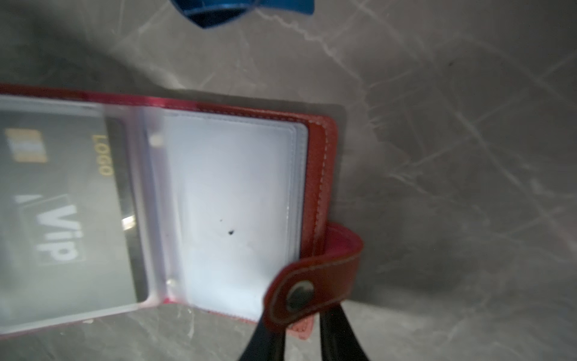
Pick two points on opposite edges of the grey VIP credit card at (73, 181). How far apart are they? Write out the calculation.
Real span ~ 8.6 cm
Edge pixels: (73, 105), (73, 314)
Span in pixels = 314 - 105 = 209 px
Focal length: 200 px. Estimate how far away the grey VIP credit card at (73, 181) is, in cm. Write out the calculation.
Depth = focal length * real span / span in pixels = 200 * 8.6 / 209 = 8.2 cm
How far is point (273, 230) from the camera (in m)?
0.087
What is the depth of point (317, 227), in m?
0.086
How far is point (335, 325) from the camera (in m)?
0.069
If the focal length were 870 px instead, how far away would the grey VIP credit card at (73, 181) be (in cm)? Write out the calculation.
Depth = focal length * real span / span in pixels = 870 * 8.6 / 209 = 35.8 cm
